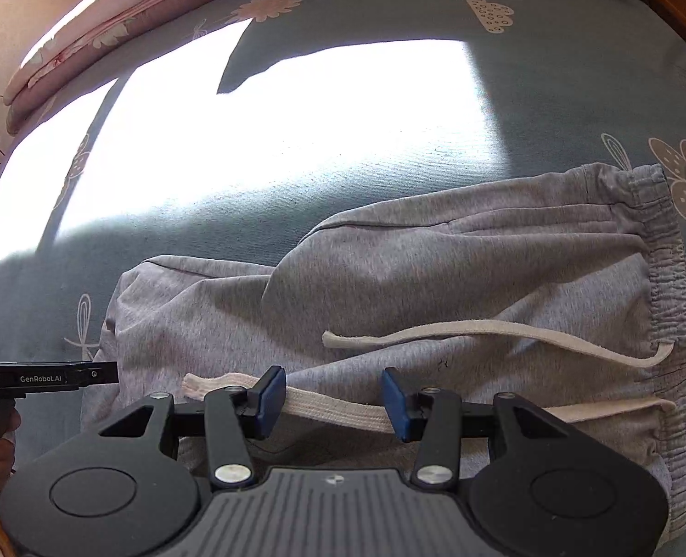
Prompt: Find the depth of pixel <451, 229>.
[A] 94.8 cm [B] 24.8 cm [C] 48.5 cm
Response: B

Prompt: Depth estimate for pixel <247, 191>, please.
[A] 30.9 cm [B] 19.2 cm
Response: A

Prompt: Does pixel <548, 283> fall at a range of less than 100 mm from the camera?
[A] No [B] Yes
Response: A

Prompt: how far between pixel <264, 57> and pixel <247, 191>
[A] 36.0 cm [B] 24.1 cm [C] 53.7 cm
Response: B

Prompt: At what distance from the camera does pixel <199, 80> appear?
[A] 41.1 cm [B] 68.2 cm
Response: A

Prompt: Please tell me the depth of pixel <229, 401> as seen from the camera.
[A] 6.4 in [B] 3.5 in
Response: B

